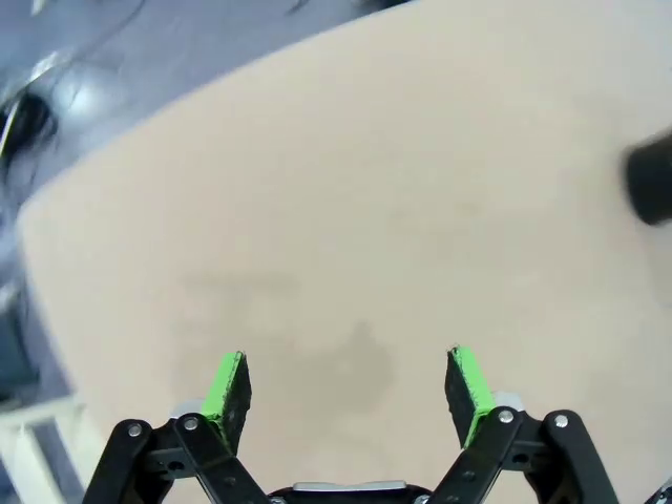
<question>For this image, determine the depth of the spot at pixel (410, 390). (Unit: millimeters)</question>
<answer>267mm</answer>
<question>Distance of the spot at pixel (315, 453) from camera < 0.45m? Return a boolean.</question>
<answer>True</answer>
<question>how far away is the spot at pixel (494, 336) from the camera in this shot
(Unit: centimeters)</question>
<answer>26.9cm</answer>
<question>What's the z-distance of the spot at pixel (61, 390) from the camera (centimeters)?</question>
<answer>108.2cm</answer>
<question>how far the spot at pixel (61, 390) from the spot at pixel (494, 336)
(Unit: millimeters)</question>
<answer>1454mm</answer>
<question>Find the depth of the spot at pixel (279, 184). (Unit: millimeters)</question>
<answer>277mm</answer>
